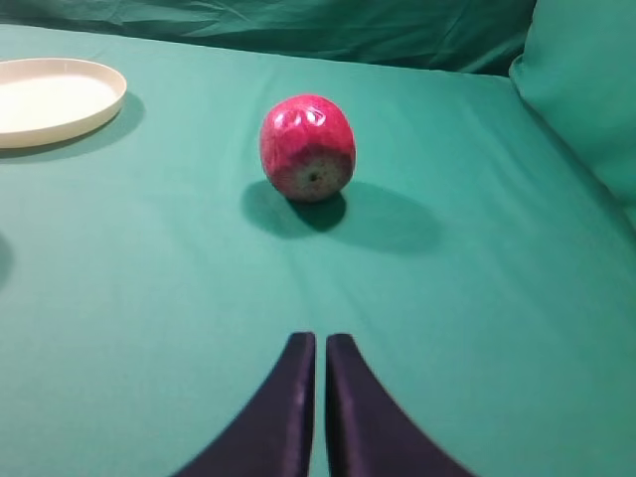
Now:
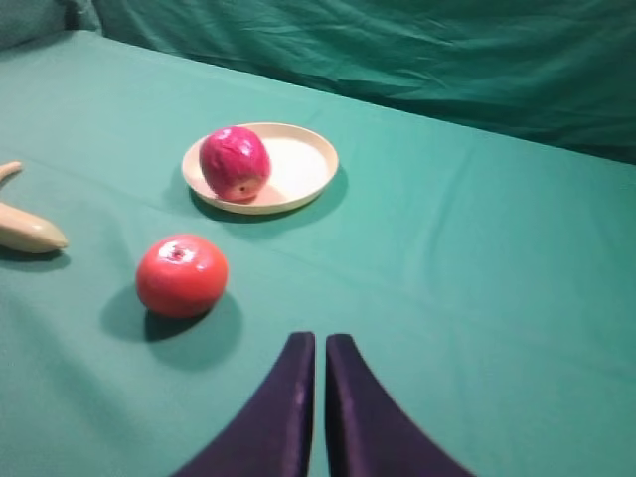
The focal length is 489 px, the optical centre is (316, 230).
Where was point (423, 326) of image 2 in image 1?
[246, 219]
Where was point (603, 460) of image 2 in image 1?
[445, 294]
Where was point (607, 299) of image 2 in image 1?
[423, 167]
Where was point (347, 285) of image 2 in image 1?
[151, 198]
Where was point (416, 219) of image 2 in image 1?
[227, 130]
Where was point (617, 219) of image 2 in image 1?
[420, 108]
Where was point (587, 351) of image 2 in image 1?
[412, 209]
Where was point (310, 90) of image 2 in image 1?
[91, 35]
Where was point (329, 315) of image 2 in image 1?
[131, 229]
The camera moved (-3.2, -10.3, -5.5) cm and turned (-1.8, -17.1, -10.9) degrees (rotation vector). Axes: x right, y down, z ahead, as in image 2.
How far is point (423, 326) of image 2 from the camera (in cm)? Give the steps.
In image 1: (246, 219)
Lens distortion: small
Corrected for the turn = (246, 219) rotated by (1.8, 17.1, 10.9) degrees = (397, 204)
Shift in y = 204 - 326 = -122 px
Pixels from centre = 204 - 230 = -26 px
Depth = (focal length * move down - pixels from centre * move ahead) / shift = (489 * (-10.3) - (-26) * (-5.5)) / (-122) = (-5036.7 - 143) / (-122) = -5179.7 / (-122) = 42.5 cm
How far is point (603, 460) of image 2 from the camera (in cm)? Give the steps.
In image 1: (445, 294)
Lens distortion: small
Corrected for the turn = (445, 294) rotated by (1.8, 17.1, 10.9) degrees = (602, 327)
Shift in y = 327 - 460 = -133 px
Pixels from centre = 327 - 230 = 97 px
Depth = (focal length * move down - pixels from centre * move ahead) / shift = (489 * (-10.3) - 97 * (-5.5)) / (-133) = (-5036.7 - (-533.5)) / (-133) = -4503.2 / (-133) = 33.9 cm
